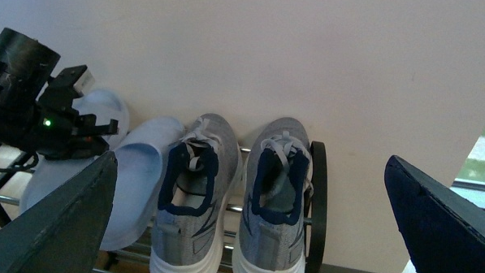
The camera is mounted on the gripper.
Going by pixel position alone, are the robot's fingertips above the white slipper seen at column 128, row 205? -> yes
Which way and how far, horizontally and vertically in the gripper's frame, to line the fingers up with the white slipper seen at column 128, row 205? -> 13.6 centimeters to the left / 27.2 centimeters down
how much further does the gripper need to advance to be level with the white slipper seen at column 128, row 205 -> around 21.5 centimeters
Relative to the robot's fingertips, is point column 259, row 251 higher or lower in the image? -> lower
